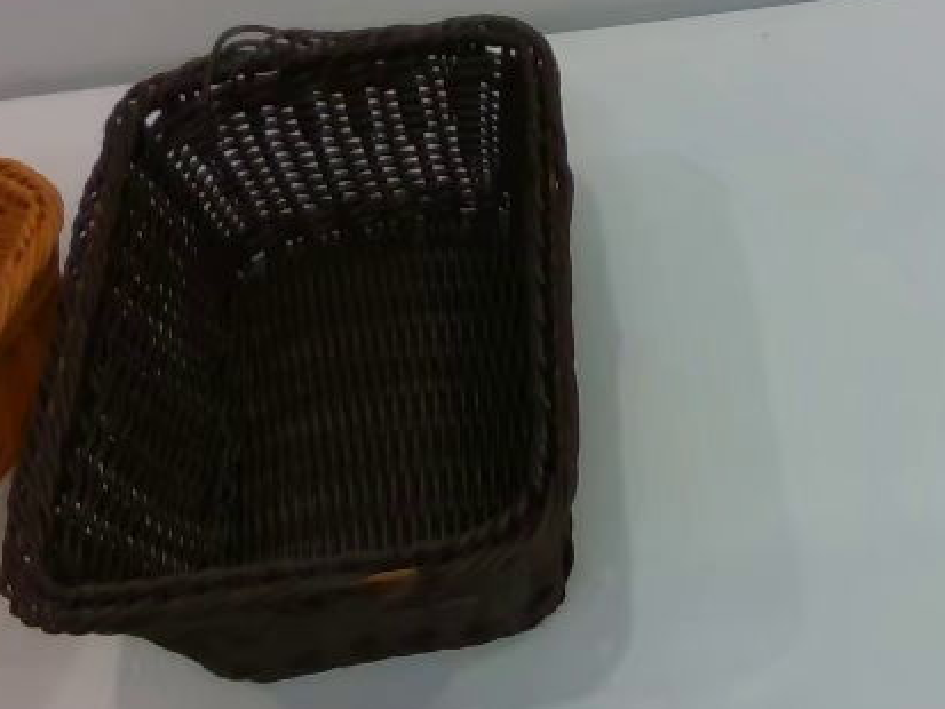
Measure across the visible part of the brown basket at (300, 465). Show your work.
Real size ≈ 19.8 cm
Opposite edges: (56, 349), (570, 349)
Size in pixels = 570 − 56 = 514 px
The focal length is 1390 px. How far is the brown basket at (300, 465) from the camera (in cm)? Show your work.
Depth = focal length × real size / size in pixels = 1390 × 19.8 / 514 = 53.5 cm
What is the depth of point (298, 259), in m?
0.661
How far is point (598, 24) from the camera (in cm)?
77.8
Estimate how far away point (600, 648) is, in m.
0.533
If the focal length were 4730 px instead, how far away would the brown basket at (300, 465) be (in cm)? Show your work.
Depth = focal length × real size / size in pixels = 4730 × 19.8 / 514 = 182.2 cm
